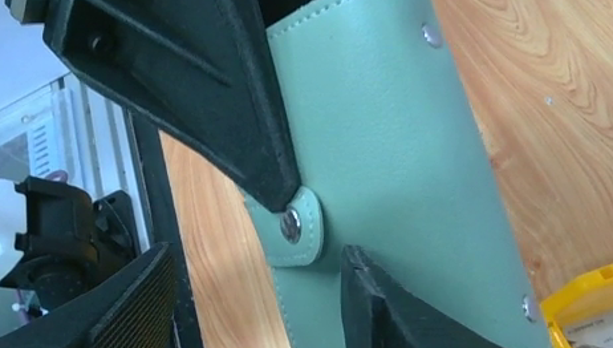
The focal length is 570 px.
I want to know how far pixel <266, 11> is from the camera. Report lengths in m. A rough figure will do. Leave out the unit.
0.18
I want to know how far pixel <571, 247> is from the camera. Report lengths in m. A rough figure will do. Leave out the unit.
0.44
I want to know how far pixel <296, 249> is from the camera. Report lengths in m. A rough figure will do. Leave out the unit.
0.15
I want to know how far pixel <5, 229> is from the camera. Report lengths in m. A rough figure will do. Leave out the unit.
0.39
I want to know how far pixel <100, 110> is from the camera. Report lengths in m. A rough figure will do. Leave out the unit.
0.67
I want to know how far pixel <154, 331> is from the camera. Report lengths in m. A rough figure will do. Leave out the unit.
0.12
